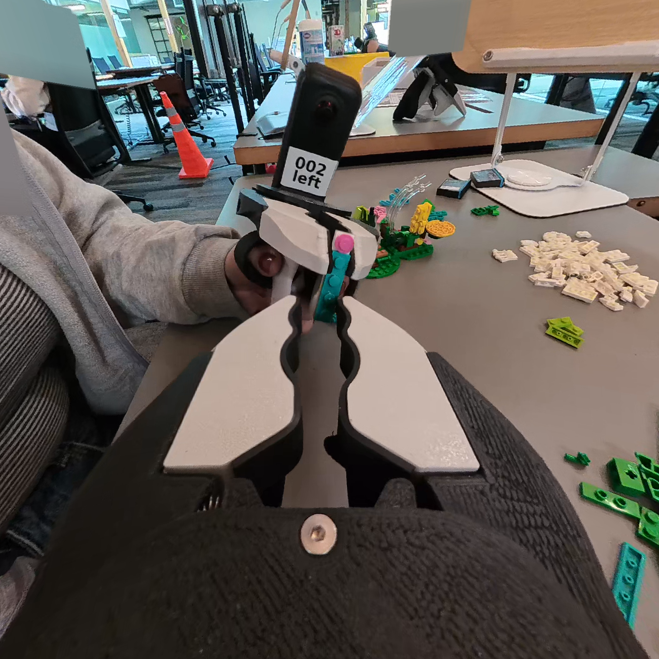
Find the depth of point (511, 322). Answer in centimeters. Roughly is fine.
28cm
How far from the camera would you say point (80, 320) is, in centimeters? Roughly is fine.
27cm
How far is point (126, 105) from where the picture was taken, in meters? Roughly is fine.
4.57m
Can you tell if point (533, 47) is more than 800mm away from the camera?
No
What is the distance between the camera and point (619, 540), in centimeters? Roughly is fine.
16cm
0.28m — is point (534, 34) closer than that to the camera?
No
